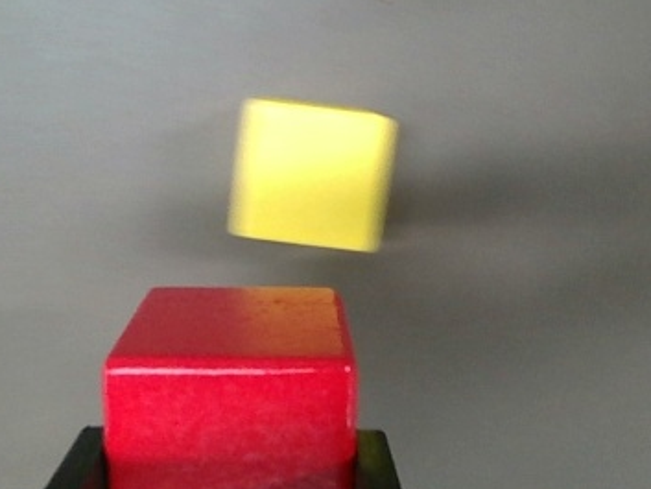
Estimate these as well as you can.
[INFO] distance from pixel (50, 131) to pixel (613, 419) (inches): 11
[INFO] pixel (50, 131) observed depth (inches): 11
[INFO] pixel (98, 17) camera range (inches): 11
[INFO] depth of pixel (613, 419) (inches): 13
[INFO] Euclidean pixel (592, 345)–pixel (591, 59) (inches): 5
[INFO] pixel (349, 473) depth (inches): 6
